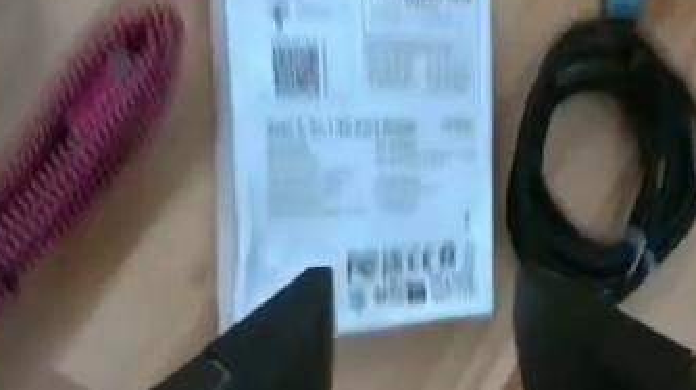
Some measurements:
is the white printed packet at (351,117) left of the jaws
yes

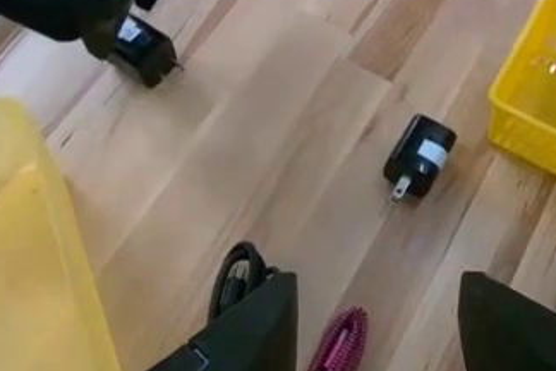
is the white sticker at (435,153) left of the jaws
no

